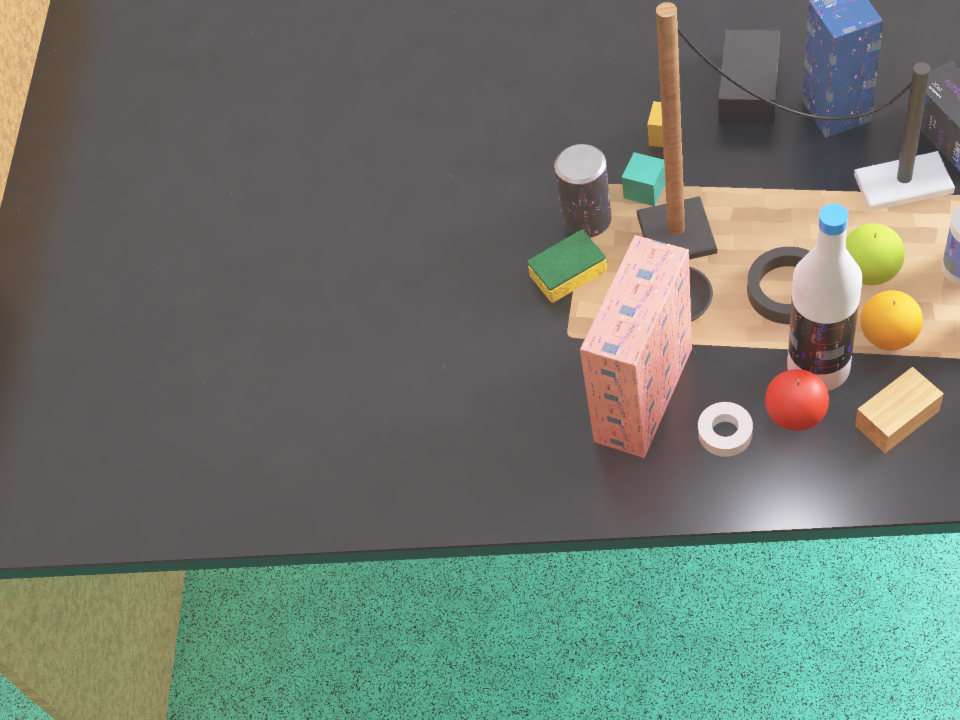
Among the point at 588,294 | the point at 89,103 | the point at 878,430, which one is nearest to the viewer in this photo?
the point at 878,430

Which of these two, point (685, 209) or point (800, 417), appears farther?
point (685, 209)

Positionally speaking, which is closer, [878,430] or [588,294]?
[878,430]

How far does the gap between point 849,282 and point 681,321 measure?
0.697 ft

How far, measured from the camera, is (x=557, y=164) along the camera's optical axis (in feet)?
6.150

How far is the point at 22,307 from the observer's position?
2030 millimetres

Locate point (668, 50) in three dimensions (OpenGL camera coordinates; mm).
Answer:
(211, 347, -1637)

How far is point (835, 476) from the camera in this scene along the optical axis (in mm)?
1719

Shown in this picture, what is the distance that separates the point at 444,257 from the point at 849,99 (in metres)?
0.578

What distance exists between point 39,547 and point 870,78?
122.5cm

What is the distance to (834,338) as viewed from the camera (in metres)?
1.684

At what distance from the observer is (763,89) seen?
6.523 ft

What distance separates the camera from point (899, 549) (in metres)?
2.659

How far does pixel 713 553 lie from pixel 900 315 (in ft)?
3.426

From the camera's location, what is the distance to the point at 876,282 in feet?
5.978

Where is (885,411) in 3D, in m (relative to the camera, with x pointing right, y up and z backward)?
(0.474, -0.060, -1.711)

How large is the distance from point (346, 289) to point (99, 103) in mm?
559

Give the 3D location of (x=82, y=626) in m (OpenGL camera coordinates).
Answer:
(-0.635, -0.425, -2.334)

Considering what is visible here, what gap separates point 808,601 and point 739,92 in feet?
3.445

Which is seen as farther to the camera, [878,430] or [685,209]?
[685,209]

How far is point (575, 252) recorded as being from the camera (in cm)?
190.5

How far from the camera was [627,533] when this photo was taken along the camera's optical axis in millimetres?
1717

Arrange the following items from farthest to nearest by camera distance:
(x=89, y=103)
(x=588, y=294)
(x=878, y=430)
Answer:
(x=89, y=103), (x=588, y=294), (x=878, y=430)
